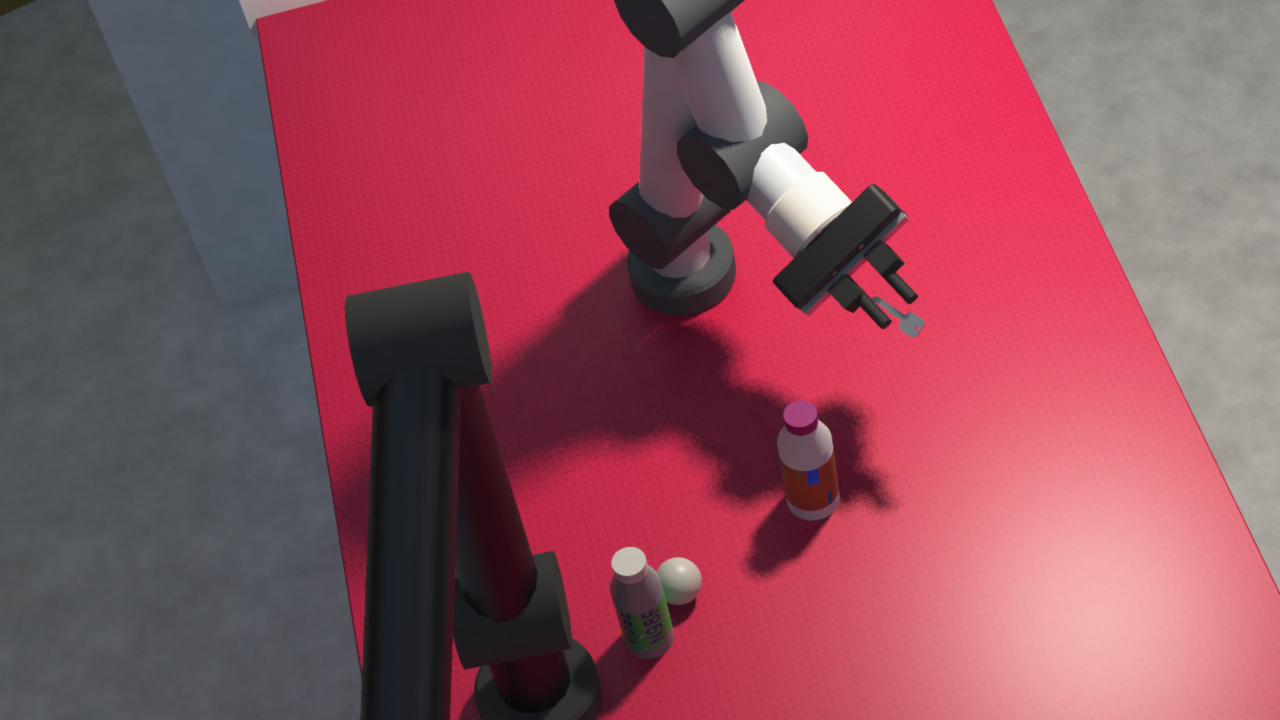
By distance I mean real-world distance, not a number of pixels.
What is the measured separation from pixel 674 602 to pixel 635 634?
2.33 inches

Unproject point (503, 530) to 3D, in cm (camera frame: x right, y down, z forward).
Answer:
(-10.8, 13.5, 183.4)

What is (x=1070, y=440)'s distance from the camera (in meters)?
2.160

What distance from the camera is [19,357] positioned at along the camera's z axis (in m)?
3.502

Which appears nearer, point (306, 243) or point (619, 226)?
point (619, 226)

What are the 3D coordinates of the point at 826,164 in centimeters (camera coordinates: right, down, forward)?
(19.6, -20.5, 243.1)

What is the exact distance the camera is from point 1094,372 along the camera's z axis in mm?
2206

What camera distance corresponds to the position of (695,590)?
208.7cm

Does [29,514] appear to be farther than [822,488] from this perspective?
Yes

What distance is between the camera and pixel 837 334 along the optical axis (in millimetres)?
2283

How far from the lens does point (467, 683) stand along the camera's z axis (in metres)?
2.089

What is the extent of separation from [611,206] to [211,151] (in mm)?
1160

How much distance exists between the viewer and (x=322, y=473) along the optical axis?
3.272m

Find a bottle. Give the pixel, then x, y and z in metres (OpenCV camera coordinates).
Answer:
(807,463), at (0.150, 0.093, 2.078)

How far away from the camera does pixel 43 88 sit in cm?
388.7

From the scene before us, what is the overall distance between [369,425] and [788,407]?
18.21 inches

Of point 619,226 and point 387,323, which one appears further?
point 619,226

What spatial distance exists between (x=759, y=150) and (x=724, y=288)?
0.265 metres
